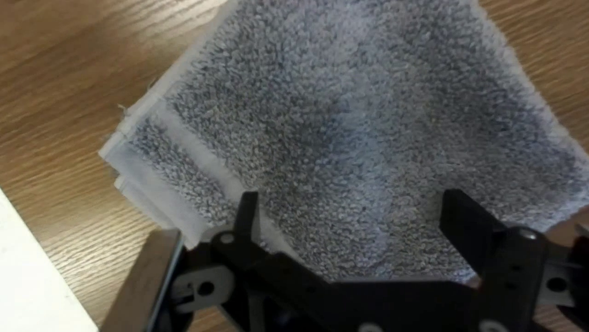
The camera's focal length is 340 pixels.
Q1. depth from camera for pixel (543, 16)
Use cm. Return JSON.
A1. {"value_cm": 14.8}

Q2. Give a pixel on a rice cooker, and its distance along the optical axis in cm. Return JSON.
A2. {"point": null, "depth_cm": null}

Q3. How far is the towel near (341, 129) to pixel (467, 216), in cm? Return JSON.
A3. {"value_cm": 6.5}

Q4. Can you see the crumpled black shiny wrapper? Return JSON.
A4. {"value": false}

